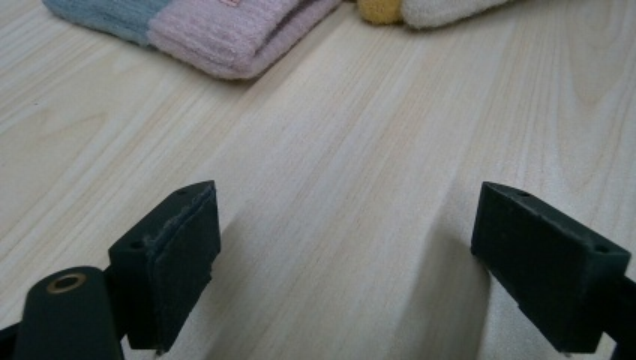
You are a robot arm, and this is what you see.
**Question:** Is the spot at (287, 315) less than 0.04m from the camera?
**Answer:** no

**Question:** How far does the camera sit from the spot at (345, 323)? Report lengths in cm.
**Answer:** Looks like 9.3cm.

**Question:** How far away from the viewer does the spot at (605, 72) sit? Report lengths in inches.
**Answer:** Maybe 5.5in.

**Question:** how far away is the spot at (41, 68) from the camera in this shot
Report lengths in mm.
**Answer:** That's 138mm.

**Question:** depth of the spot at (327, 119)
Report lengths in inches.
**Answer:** It's roughly 5.0in from the lens.

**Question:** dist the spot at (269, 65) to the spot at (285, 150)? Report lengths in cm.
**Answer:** It's about 4.4cm.

